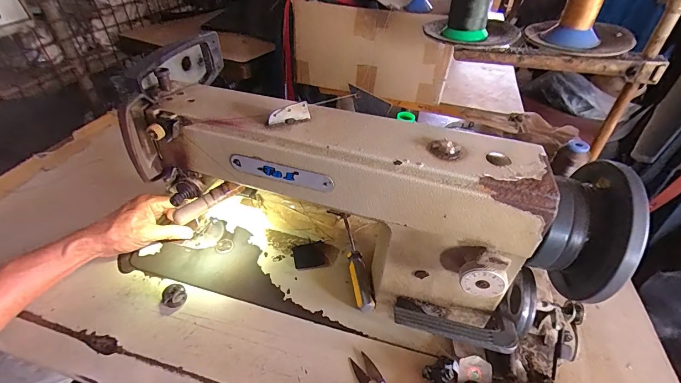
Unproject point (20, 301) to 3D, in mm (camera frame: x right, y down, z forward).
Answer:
(-364, 125, 376)

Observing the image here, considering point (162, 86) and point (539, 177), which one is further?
point (162, 86)

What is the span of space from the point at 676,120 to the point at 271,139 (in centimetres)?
69.1

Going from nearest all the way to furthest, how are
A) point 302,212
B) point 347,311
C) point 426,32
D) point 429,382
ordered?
point 429,382
point 347,311
point 426,32
point 302,212

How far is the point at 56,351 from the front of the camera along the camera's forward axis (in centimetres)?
37.5

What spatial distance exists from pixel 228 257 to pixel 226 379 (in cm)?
16.7

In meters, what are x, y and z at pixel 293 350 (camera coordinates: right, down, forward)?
(-0.053, 0.179, 0.374)

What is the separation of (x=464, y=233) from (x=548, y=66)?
320 mm

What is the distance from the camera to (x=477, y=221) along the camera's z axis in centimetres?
29.1

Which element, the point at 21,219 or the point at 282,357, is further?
the point at 21,219

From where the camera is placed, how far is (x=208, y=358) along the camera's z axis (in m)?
0.362

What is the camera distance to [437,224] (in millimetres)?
307

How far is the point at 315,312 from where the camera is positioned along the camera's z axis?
412 mm

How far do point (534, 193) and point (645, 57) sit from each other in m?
0.348

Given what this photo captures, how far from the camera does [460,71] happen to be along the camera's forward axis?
1.056 m

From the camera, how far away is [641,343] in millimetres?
399

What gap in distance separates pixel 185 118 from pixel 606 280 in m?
0.403

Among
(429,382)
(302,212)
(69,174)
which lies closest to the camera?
(429,382)

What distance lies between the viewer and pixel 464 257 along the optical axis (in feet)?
1.057

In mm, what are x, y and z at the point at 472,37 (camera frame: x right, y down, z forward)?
(182, -212, 456)

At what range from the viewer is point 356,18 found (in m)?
0.760

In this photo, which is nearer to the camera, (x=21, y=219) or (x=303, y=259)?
(x=303, y=259)

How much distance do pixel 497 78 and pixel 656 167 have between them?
62.7 centimetres
